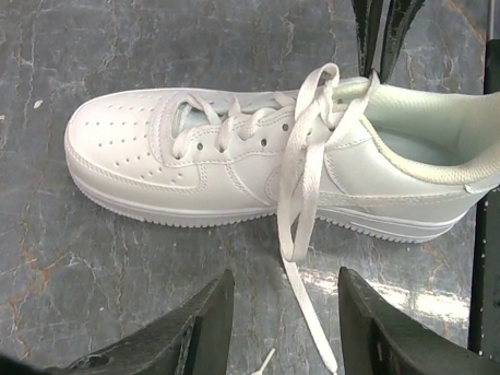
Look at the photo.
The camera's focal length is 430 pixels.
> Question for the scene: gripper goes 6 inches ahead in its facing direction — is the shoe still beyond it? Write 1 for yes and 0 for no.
0
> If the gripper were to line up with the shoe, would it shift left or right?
right
